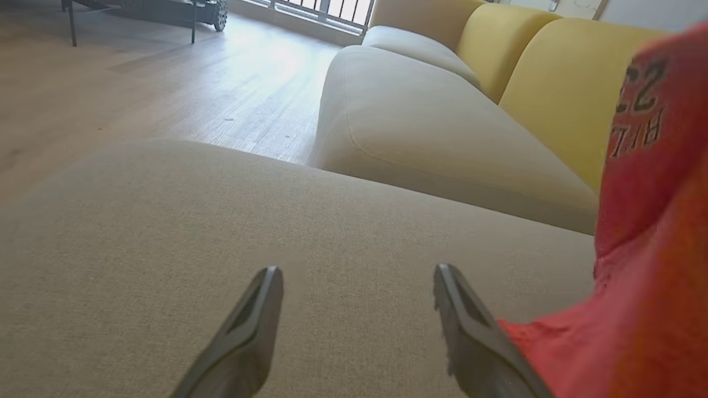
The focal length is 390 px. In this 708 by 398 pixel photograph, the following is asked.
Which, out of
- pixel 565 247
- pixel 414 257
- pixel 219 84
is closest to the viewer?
pixel 414 257

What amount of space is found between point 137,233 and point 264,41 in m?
2.540

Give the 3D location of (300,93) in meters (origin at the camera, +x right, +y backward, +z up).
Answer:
(-0.258, -1.847, 0.496)

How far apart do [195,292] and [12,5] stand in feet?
8.204

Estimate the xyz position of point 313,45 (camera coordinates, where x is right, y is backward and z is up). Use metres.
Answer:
(-0.296, -2.828, 1.104)

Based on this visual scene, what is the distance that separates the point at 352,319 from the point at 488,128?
0.759 meters

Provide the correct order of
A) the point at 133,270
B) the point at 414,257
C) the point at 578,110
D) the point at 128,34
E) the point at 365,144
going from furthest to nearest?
the point at 128,34 > the point at 578,110 > the point at 365,144 > the point at 414,257 > the point at 133,270

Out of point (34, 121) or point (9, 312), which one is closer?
point (9, 312)

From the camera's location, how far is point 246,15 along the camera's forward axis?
3116 mm

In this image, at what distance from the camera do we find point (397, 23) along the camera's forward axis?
96.58 inches

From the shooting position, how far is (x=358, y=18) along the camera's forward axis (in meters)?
3.201

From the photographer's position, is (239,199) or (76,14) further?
(76,14)

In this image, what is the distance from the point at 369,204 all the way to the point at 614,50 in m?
0.902

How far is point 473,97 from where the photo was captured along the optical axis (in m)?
1.165

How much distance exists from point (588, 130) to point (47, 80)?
164.4 cm

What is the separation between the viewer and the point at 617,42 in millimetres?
950

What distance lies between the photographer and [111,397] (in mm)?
178

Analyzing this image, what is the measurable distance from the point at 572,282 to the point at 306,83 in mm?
1856

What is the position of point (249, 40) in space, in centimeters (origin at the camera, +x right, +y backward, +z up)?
(-66.7, -247.0, 100.3)

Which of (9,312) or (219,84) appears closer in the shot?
(9,312)

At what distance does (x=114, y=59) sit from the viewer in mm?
1582

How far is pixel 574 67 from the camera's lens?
1.071m

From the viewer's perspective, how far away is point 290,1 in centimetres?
316.2
